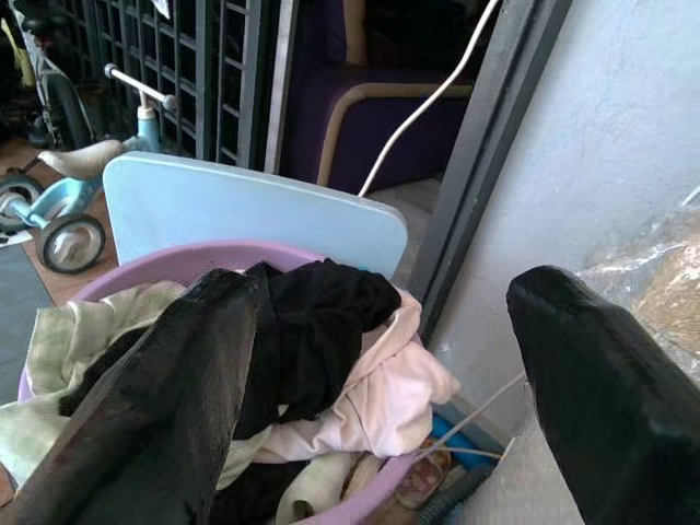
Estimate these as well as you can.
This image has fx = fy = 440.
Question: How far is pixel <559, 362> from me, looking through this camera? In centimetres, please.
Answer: 8.1 cm

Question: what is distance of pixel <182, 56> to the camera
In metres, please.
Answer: 1.352 m

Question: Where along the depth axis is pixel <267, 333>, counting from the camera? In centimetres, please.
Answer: 34.2 cm

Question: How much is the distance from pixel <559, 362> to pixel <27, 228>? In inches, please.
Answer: 61.8 in

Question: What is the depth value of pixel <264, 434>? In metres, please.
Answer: 0.312 m

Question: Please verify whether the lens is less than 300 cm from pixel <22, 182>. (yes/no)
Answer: Yes

